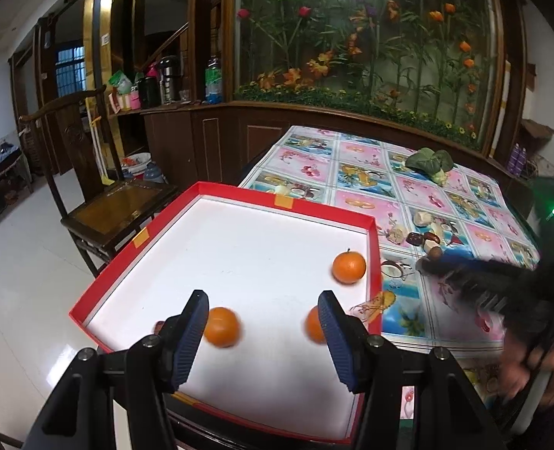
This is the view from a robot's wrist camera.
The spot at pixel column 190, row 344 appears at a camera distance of 3.2 inches.
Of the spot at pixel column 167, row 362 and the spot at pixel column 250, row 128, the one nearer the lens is the spot at pixel column 167, row 362.
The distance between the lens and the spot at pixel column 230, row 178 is 67.1 inches.
